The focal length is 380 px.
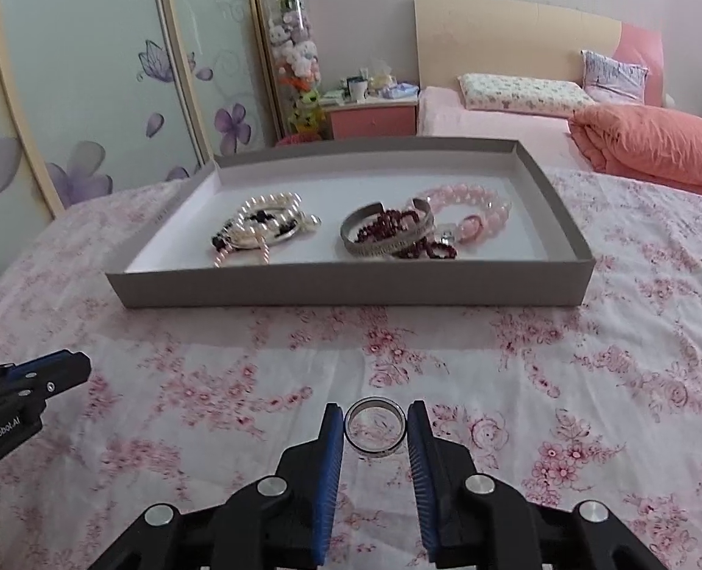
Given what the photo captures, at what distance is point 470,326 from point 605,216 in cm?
19.2

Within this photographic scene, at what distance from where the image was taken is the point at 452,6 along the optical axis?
5.045 ft

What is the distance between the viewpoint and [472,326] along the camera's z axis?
198mm

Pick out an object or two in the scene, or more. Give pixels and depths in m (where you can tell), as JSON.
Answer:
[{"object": "grey cardboard tray", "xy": [351, 289], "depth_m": 0.211}, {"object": "silver ring", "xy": [375, 426]}, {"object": "silver bangle", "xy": [386, 228]}, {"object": "orange quilt", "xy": [675, 153], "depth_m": 0.734}, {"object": "pink bead bracelet", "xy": [468, 207]}]

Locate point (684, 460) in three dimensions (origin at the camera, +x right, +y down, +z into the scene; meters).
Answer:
(0.158, 0.080, 0.110)

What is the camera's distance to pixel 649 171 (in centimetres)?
79.5

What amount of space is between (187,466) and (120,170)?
1.231m

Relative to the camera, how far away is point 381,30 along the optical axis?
175.2 centimetres

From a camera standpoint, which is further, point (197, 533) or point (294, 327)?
point (294, 327)

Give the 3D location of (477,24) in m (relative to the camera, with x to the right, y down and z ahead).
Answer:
(0.633, -1.416, 1.568)

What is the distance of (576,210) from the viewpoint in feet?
0.924

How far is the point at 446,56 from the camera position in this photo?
1.719m

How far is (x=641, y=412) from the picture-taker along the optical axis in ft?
0.448

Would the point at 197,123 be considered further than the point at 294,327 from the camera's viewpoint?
Yes

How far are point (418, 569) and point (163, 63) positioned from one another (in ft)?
5.359

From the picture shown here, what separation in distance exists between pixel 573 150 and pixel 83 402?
1461mm

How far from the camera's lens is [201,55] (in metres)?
1.354

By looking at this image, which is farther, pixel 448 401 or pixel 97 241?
pixel 97 241
